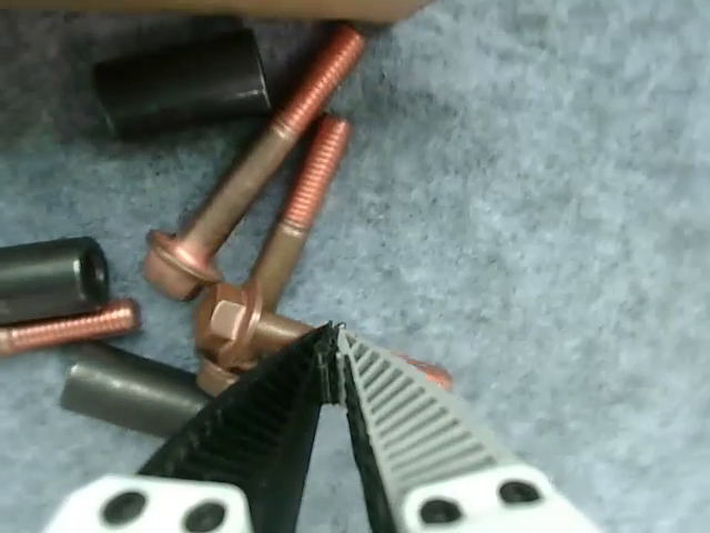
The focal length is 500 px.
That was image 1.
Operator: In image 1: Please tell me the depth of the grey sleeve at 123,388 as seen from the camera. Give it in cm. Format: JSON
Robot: {"estimate_cm": 12.8}
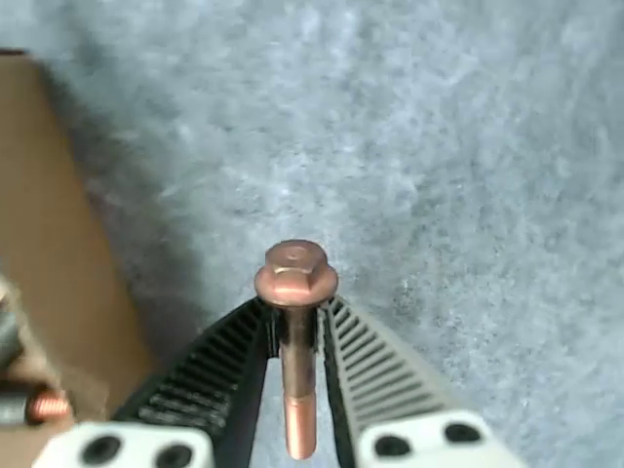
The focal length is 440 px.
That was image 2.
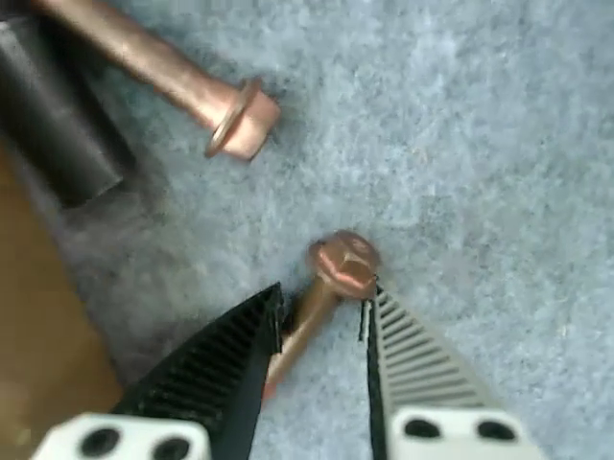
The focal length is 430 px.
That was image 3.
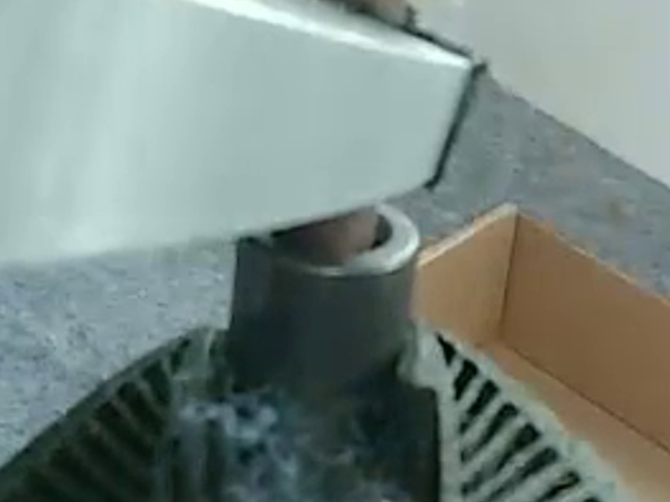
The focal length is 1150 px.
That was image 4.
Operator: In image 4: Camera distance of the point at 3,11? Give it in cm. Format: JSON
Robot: {"estimate_cm": 6.1}
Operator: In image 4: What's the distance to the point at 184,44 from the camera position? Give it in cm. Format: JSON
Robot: {"estimate_cm": 7.2}
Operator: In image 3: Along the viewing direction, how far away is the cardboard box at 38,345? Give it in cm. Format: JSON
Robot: {"estimate_cm": 9.1}
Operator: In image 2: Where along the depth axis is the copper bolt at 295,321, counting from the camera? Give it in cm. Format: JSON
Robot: {"estimate_cm": 11.8}
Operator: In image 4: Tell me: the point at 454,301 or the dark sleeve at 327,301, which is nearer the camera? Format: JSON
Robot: {"estimate": "dark sleeve at 327,301"}
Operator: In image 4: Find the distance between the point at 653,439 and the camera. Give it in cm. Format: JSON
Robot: {"estimate_cm": 38.1}
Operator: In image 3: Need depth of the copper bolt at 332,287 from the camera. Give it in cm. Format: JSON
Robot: {"estimate_cm": 11.1}
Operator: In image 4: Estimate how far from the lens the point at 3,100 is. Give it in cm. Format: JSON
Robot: {"estimate_cm": 6.3}
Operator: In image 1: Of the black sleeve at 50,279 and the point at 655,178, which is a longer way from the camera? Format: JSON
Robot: {"estimate": "point at 655,178"}
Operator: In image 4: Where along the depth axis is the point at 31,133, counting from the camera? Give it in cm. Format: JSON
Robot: {"estimate_cm": 6.5}
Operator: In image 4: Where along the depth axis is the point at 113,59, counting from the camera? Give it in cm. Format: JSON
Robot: {"estimate_cm": 6.8}
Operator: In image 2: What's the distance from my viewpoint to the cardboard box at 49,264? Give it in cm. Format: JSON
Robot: {"estimate_cm": 11.8}
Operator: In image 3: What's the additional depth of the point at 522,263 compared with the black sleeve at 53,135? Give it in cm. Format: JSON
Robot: {"estimate_cm": 4.3}
